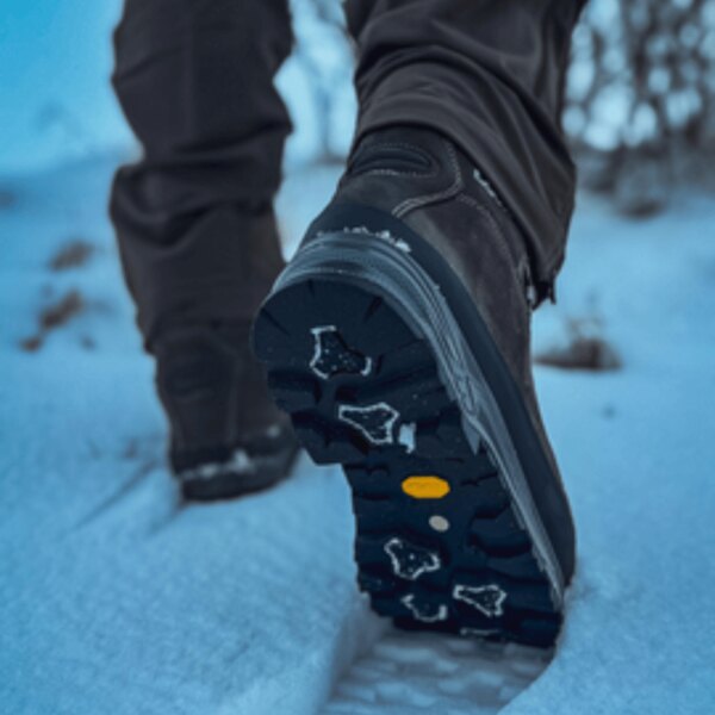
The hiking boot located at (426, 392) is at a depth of 22.1 in.
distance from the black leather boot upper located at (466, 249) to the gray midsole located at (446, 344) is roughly 2.7 in
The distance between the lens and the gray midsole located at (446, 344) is 22.5 in.
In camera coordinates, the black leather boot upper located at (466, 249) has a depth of 24.1 in.
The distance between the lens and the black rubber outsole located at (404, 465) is 23.5 in.
